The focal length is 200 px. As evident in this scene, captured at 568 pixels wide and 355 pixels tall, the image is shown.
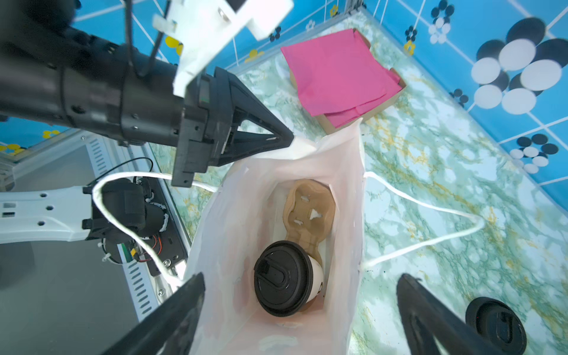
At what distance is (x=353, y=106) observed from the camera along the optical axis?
0.463 metres

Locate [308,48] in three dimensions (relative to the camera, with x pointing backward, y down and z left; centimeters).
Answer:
(-49.4, -28.9, -2.2)

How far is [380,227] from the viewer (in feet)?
1.392

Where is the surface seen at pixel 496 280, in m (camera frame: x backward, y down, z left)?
(-0.392, 0.202, -0.390)

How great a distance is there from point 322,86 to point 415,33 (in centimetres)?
32.3

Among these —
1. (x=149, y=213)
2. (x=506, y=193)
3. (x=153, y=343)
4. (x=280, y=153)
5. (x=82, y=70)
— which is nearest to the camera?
(x=153, y=343)

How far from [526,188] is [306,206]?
50.2 centimetres

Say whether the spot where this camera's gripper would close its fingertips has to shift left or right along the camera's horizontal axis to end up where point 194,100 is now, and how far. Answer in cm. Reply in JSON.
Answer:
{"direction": "left", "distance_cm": 6.6}

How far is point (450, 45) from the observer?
19.48 inches

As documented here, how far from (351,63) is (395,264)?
1.474 feet

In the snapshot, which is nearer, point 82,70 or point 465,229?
point 82,70

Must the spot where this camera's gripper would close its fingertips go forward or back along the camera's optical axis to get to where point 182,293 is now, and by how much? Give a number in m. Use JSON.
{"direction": "back", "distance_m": 0.018}

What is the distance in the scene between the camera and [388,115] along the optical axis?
506 millimetres

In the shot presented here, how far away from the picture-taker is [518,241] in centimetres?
41.3

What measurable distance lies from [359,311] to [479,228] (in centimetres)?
30.4

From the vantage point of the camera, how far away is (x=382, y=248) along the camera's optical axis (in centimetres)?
41.1

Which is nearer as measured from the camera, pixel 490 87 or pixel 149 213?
pixel 149 213

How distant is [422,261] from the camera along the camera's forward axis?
40.4 centimetres

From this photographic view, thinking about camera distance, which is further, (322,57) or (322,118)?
(322,57)

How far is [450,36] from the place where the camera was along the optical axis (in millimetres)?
487

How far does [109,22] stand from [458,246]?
2.675 feet

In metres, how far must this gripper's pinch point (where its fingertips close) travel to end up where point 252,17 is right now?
0.136

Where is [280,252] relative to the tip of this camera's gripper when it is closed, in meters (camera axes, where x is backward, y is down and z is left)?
(-0.189, 0.058, 0.027)

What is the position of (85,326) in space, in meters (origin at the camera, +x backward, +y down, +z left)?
(-0.370, 0.268, 0.402)

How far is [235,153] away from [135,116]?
0.248ft

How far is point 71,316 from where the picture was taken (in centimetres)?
37.4

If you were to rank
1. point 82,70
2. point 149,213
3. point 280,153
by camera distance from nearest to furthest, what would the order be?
point 82,70, point 280,153, point 149,213
